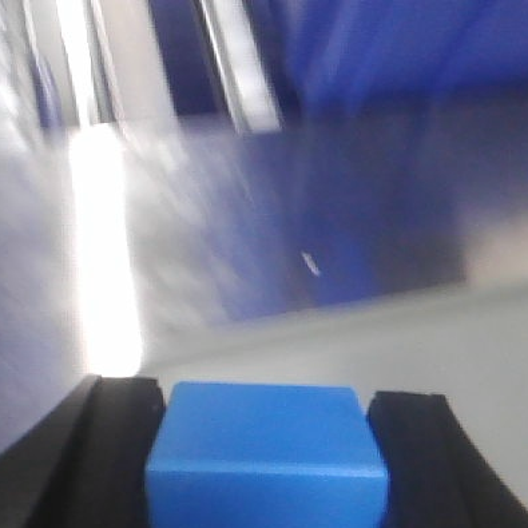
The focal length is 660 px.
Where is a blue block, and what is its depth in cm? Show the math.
Location: (266, 475)
Edges: (150, 512), (384, 512)
Size in pixels = 384 − 150 = 234 px
Physical size ≈ 3.1 cm
Depth = focal length × physical size ÷ size in pixels = 660 × 3.1 ÷ 234 = 8.7 cm
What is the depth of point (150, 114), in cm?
41.7
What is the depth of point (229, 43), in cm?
48.5
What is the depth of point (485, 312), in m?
0.364
